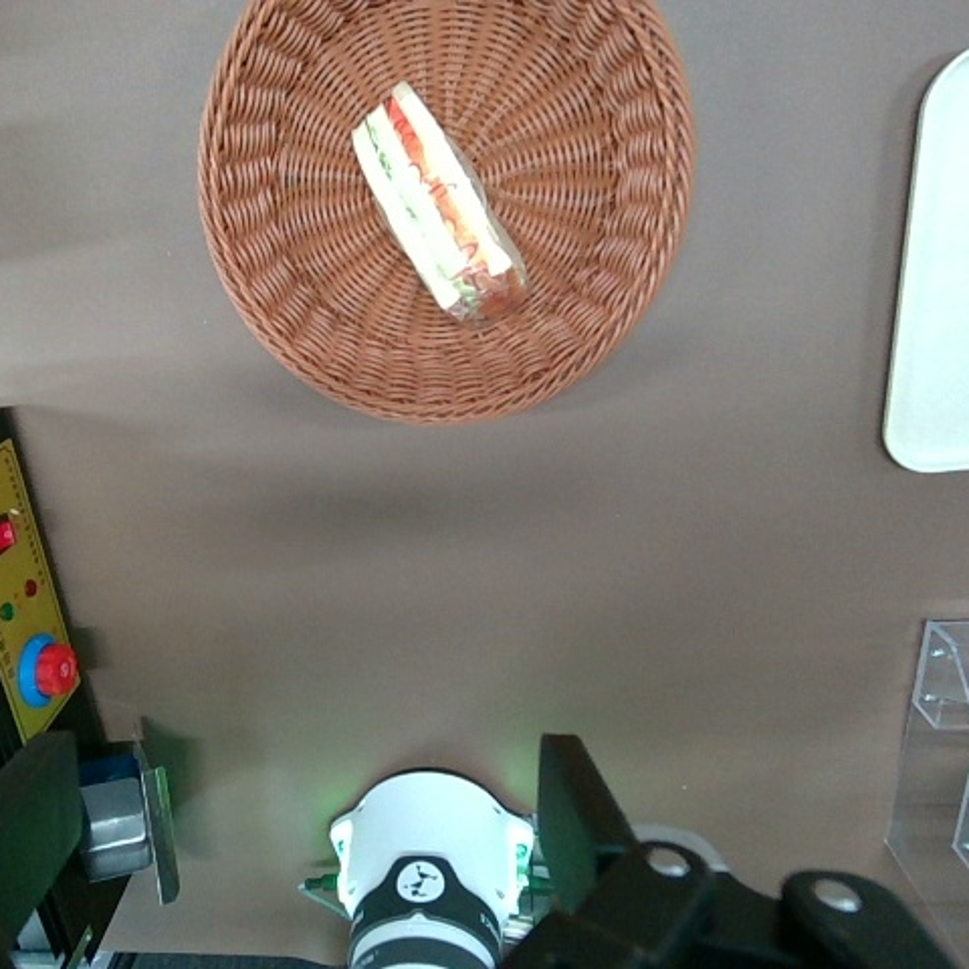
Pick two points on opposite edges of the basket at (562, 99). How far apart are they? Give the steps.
Real size ≈ 29.1 cm
Opposite edges: (202, 211), (685, 211)
Size in pixels = 685 - 202 = 483 px
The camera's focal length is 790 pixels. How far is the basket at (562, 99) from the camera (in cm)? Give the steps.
Depth = focal length · real size / size in pixels = 790 · 29.1 / 483 = 47.6 cm
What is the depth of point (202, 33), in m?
0.496
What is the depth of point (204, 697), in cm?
70.9
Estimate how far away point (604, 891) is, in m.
0.099
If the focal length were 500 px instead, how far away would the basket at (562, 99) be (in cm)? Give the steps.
Depth = focal length · real size / size in pixels = 500 · 29.1 / 483 = 30.1 cm
